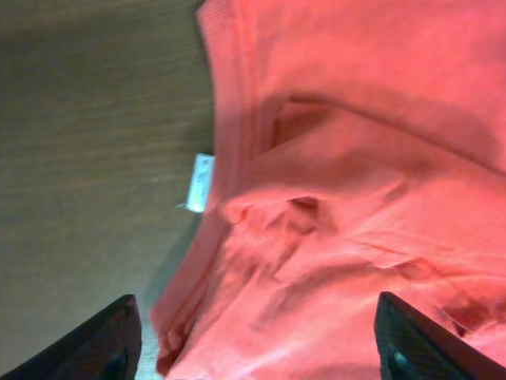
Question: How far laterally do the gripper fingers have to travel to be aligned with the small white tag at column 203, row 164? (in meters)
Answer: left: 0.032 m

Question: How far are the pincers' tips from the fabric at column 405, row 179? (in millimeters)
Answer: ~117 mm

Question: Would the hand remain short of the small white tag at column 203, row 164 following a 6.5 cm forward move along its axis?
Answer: yes

